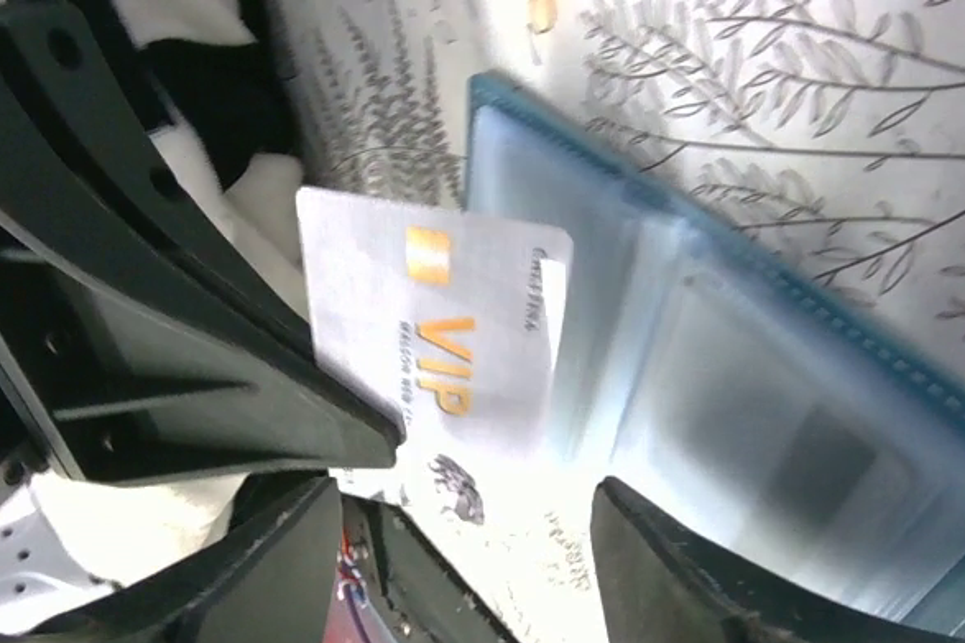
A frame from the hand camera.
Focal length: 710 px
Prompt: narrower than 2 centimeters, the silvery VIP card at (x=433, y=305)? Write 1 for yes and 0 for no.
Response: 0

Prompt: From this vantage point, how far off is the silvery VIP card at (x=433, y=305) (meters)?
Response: About 0.14 meters.

